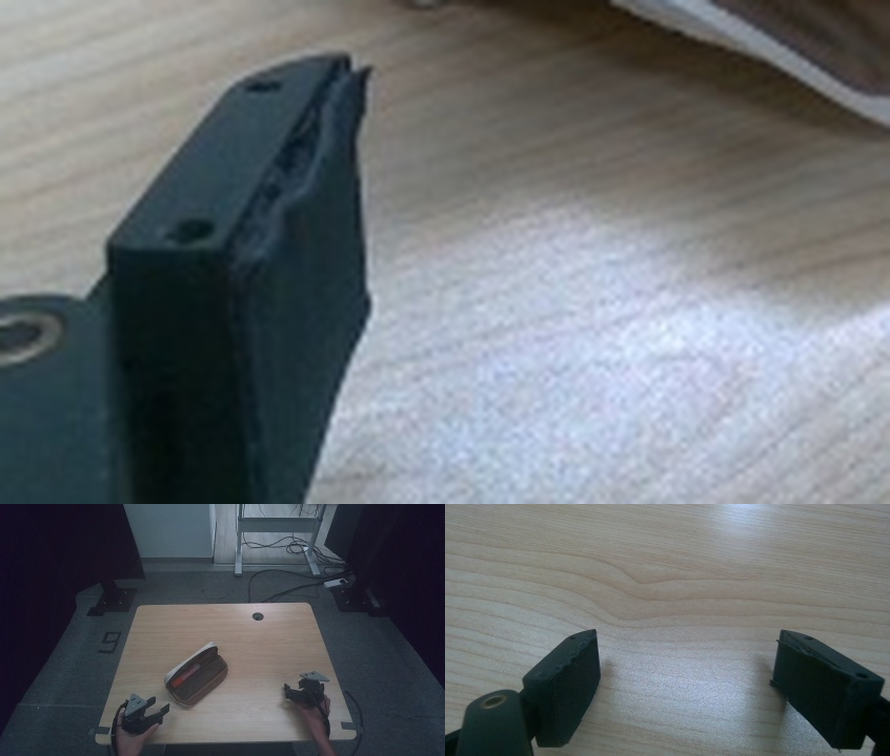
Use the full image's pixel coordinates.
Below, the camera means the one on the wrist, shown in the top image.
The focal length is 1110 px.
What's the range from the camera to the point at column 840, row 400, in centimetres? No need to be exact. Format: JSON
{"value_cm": 14}
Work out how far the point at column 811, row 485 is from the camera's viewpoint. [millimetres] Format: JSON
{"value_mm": 133}
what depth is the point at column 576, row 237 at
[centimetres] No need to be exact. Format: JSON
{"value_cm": 15}
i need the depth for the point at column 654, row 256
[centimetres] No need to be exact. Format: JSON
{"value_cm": 15}
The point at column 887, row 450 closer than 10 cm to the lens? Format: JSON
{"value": false}
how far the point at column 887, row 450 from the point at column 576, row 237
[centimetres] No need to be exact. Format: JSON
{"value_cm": 5}
